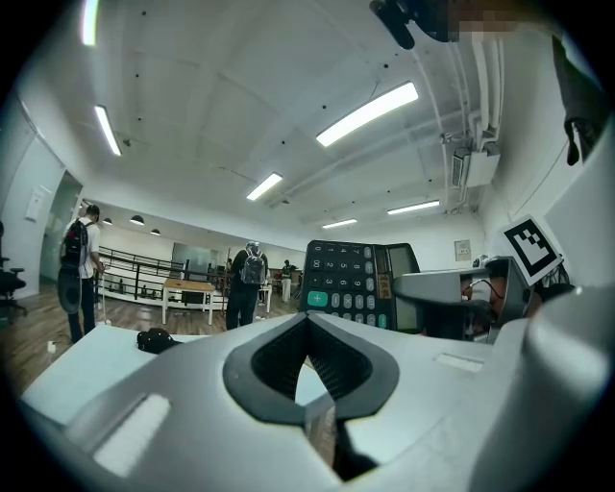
(1) camera to the spot at [277, 124] distance pls
Answer in meters. Just the number.
Solution: 2.03
(2) Which of the spot at [326, 160] and the spot at [176, 259] is at the greater distance from the camera?
Solution: spot at [176, 259]
(3) What is the distance between the camera and the spot at [190, 301], in meters? Just the number.
Solution: 2.97
(4) What's the depth of the spot at [405, 133] in this frame, in meters? Just the number.
Solution: 1.74
(5) Could you tell me how far apart the spot at [176, 259] and the spot at [190, 301] really are, in meters? Just the number.
Solution: 5.31
